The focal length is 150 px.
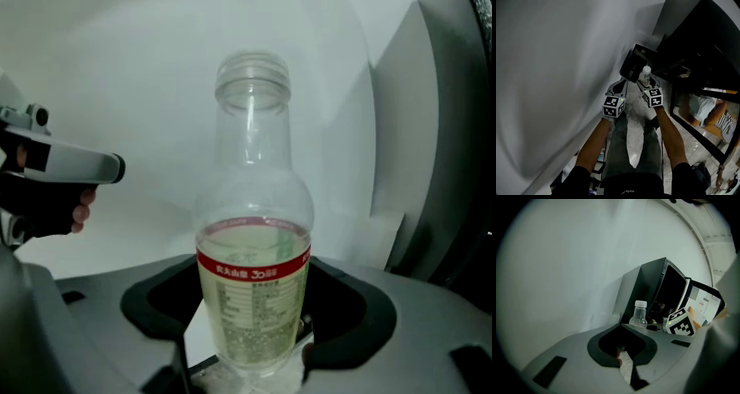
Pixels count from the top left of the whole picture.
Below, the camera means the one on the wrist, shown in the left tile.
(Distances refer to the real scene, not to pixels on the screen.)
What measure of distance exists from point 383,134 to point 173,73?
0.539 m

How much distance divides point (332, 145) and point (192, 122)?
0.408 metres

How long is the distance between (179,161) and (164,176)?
0.037 meters

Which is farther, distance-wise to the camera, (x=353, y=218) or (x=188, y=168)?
(x=353, y=218)

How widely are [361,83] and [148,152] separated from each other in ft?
1.633

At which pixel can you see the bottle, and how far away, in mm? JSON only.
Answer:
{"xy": [253, 274], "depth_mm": 57}

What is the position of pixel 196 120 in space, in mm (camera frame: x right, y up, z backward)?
(-86, 129, -237)

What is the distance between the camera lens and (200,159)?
0.260 metres

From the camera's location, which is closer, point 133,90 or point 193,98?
point 133,90

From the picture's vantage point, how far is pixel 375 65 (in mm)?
241

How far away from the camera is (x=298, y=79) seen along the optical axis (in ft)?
1.031

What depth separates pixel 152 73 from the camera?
0.580 feet

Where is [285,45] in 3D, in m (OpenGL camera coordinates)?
(0.093, 0.378, -0.267)

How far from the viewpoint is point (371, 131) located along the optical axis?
11.99 inches

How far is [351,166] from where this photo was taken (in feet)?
1.301

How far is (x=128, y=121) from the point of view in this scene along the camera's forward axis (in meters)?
0.183

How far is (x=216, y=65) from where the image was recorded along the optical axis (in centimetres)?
22.0

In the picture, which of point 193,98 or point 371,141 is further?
point 371,141
